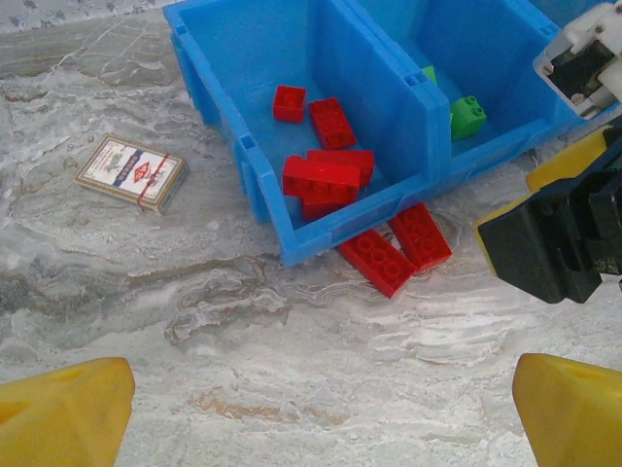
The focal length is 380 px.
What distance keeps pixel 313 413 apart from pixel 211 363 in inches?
3.56

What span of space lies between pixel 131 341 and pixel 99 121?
249 millimetres

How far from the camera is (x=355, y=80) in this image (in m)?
0.36

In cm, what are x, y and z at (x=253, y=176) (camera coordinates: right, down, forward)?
(-4.8, -4.4, 29.2)

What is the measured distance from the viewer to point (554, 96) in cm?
35.2

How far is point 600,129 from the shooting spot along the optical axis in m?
0.23

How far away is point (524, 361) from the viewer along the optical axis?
9.0 centimetres

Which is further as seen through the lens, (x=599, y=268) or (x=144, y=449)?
(x=144, y=449)

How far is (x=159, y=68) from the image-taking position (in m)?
0.45

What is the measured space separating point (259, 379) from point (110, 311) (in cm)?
14.0

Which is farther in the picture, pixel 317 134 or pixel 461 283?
pixel 317 134

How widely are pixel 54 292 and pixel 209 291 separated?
0.434 feet

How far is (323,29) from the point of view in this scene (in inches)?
15.15

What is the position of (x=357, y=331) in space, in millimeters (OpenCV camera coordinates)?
(35, 83, 326)

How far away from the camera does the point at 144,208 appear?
0.36 m

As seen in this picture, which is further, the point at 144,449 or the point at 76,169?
the point at 76,169

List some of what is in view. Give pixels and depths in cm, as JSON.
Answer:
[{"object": "red bin", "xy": [244, 146], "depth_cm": 27.1}]

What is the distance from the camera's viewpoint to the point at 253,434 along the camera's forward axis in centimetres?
28.7
